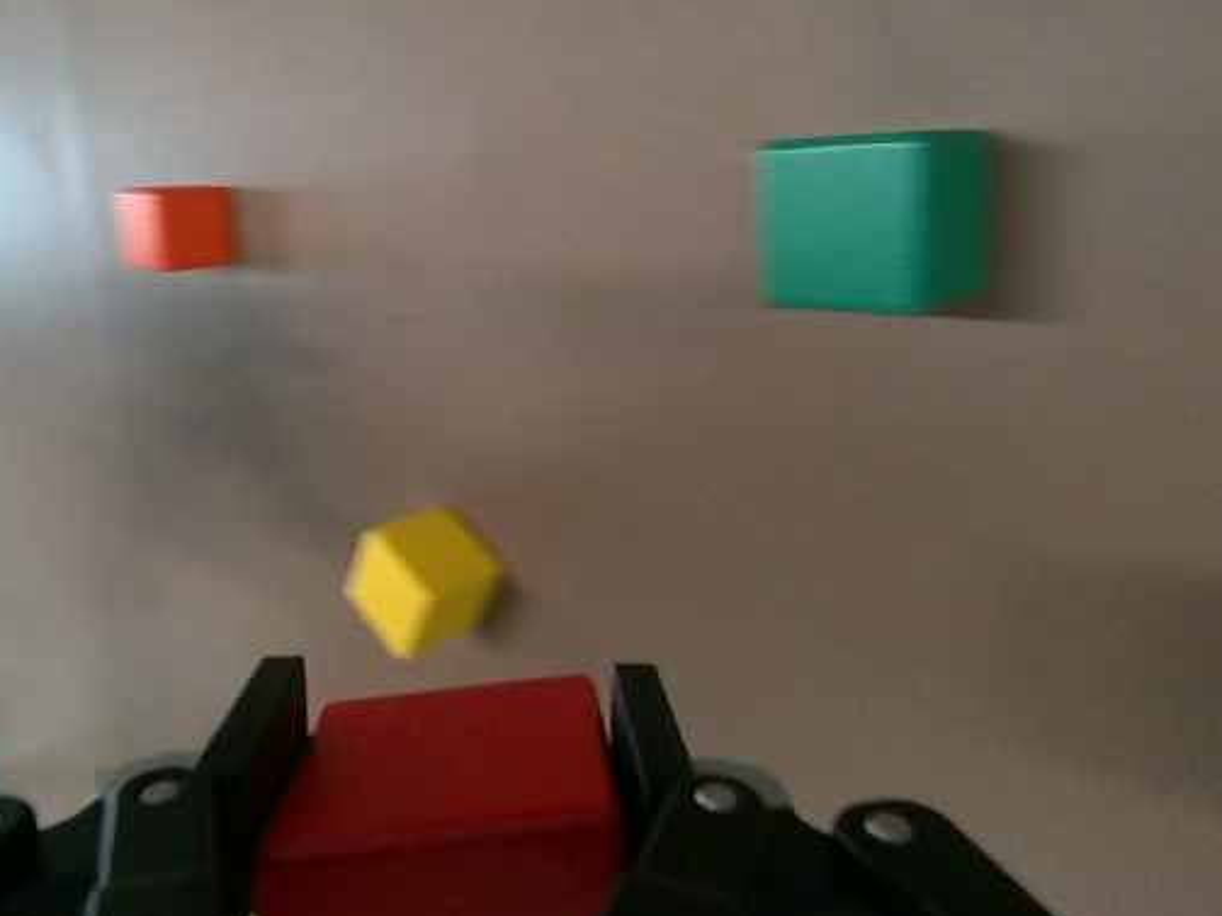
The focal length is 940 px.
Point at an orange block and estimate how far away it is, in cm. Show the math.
Location: (173, 227)
Edges: (118, 230), (234, 226)
Apparent size = √((234 − 118)² + (230 − 226)²) = 116 px
Physical size ≈ 7.2 cm
Distance = focal length × physical size ÷ apparent size = 940 × 7.2 ÷ 116 = 58.3 cm
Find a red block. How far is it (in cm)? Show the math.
Location: (450, 817)
Edges: (275, 813), (618, 813)
Apparent size = 618 − 275 = 343 px
Physical size ≈ 4.7 cm
Distance = focal length × physical size ÷ apparent size = 940 × 4.7 ÷ 343 = 12.9 cm
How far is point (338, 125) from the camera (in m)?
0.505
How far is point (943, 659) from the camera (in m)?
0.322
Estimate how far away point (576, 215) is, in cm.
40.0
